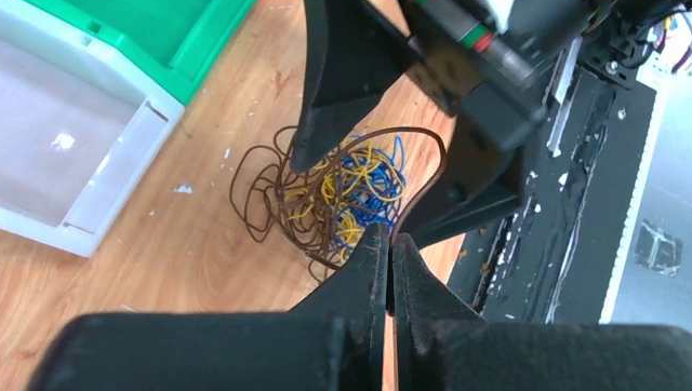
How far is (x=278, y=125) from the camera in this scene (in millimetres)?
391

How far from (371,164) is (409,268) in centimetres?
24.7

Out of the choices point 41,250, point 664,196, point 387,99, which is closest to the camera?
point 41,250

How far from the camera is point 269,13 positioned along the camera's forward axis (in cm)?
40.6

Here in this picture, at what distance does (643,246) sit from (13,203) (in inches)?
21.25

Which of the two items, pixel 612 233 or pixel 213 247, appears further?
pixel 612 233

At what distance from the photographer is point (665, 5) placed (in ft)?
1.42

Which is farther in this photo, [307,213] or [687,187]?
[687,187]

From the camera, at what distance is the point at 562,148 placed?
0.45 metres

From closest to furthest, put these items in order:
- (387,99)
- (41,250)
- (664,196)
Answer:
1. (41,250)
2. (387,99)
3. (664,196)

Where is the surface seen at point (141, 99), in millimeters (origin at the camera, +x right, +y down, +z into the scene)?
(-144, -68, 342)

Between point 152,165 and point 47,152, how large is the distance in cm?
7.0

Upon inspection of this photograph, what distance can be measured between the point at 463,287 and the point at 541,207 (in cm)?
11.1

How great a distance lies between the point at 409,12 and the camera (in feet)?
0.52

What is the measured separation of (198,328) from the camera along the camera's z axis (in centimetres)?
3.5

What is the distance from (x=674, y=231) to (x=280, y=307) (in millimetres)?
405

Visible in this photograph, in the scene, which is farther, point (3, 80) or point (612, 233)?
point (612, 233)

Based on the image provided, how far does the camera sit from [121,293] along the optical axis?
348 millimetres

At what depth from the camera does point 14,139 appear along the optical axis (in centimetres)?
34.9

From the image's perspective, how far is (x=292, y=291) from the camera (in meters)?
0.37

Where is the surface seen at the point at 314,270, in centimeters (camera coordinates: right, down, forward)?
(-2.4, 5.9, 37.8)

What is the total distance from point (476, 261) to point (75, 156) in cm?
32.9

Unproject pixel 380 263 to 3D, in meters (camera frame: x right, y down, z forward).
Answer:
(0.008, 0.016, 0.110)
